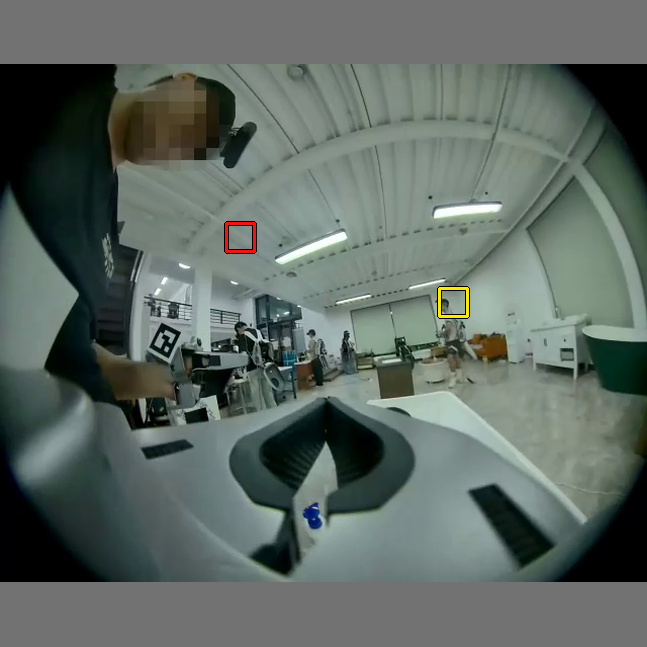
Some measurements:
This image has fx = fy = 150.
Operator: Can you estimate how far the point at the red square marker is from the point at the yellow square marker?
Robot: 6.42 m
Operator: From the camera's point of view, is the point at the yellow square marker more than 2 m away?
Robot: yes
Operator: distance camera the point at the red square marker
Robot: 1.99 m
